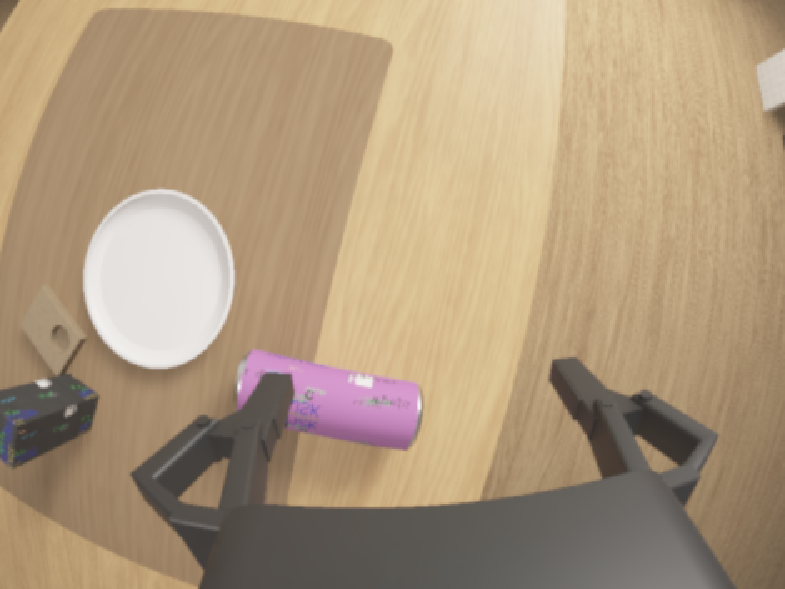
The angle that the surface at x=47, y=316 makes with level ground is 0 degrees.
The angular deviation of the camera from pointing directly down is 6 degrees.
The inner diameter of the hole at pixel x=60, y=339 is 0.026m.
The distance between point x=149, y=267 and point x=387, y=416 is 0.230m.
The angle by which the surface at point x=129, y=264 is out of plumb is 90 degrees.
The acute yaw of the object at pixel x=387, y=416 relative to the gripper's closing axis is 14 degrees.
